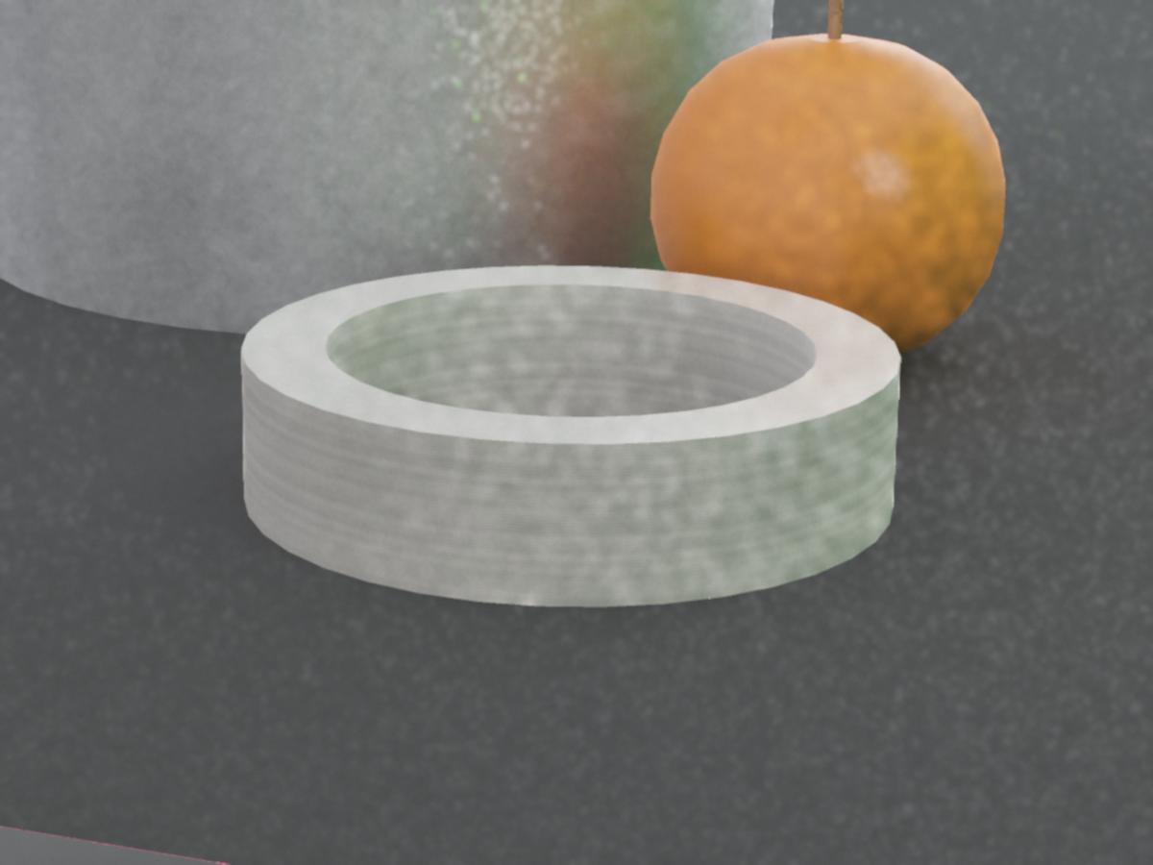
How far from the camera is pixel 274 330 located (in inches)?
17.98

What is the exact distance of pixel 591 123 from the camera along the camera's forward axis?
544 mm

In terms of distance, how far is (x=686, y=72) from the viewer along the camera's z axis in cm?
55.7

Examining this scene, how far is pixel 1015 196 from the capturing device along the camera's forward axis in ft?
2.193

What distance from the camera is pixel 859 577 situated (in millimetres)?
424

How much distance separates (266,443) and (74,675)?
61 mm

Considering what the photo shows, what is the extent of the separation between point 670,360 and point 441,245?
70mm

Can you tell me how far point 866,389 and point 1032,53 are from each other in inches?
17.49

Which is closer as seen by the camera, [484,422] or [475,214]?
[484,422]

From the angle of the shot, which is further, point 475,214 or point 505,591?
point 475,214

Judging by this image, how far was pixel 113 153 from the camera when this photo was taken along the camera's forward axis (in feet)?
1.783

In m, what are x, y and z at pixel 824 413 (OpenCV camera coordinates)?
(0.036, -0.003, 0.419)

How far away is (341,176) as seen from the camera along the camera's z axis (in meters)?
0.533

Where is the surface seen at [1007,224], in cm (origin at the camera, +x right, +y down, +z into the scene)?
(9.5, -4.6, 64.1)

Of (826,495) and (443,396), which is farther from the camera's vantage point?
(443,396)

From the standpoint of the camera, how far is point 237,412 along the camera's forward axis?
0.496m

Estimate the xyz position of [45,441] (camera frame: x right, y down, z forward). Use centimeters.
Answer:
(-8.7, 0.2, 47.9)

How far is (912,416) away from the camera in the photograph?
1.643 ft

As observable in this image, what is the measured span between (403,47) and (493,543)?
14.6cm

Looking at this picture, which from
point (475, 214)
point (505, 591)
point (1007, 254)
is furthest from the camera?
point (1007, 254)

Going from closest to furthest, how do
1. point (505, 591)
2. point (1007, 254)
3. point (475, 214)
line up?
point (505, 591), point (475, 214), point (1007, 254)

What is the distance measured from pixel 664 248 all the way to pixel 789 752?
0.572 feet

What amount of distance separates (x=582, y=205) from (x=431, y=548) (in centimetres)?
15.0
